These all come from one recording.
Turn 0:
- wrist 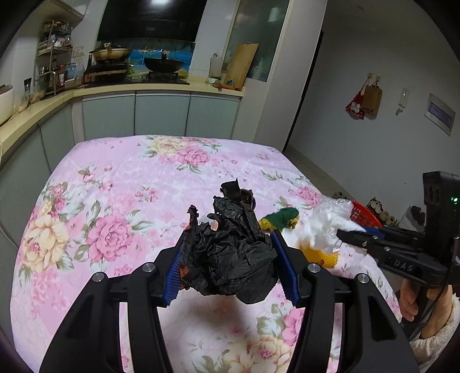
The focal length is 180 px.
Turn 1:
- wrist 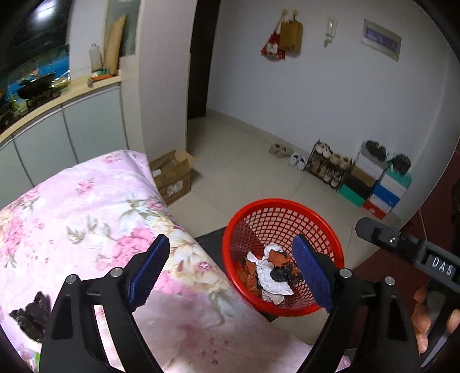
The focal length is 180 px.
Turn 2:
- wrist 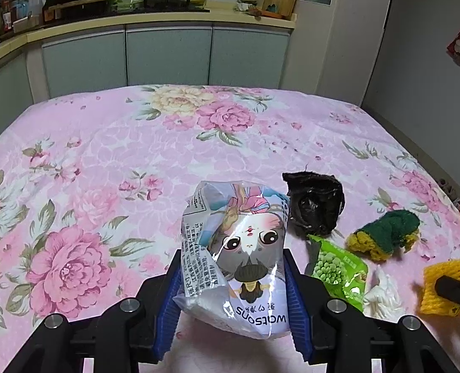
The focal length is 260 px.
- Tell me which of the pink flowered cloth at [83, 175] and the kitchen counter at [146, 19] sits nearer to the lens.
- The pink flowered cloth.
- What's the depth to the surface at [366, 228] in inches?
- 7.9 inches.
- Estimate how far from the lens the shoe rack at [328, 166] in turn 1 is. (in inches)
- 58.2 inches.
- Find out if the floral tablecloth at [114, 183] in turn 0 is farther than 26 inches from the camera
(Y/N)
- N.
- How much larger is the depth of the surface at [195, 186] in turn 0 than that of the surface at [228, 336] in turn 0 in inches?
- 7.5 inches.
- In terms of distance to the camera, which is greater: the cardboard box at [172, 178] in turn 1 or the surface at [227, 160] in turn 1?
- The surface at [227, 160] in turn 1.
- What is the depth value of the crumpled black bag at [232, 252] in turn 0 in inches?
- 3.2 inches.
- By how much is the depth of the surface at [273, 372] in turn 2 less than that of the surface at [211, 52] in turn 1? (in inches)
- 62.5 inches.
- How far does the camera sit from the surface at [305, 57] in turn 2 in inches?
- 40.2 inches.
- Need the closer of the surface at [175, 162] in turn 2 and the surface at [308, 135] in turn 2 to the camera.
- The surface at [175, 162] in turn 2.
